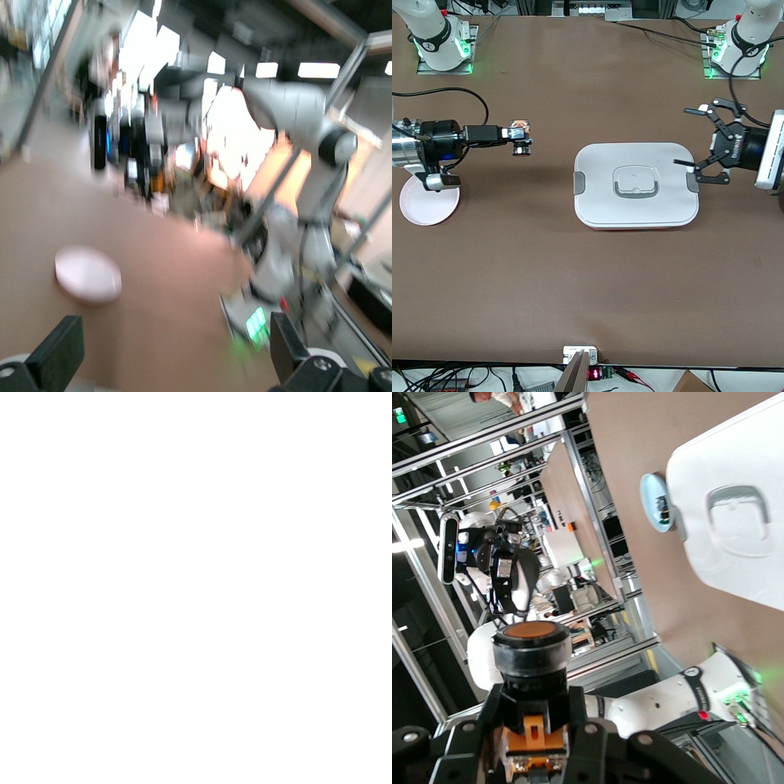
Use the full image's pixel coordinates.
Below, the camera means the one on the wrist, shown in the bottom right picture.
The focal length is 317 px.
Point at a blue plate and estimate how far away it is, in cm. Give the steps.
Position in the image: (657, 501)
Edge pixels: (648, 474), (663, 531)
Size in the image = √((663 − 648)² + (531 − 474)²) = 59 px
Actual size ≈ 18.2 cm
Depth = focal length × actual size ÷ size in the image = 317 × 18.2 ÷ 59 = 97.8 cm
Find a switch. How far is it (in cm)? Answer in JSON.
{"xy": [534, 647], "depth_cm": 13.3}
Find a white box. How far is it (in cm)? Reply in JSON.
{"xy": [754, 514], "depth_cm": 37.2}
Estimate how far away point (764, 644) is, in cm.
73.1
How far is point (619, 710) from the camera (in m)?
0.88
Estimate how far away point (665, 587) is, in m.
1.24
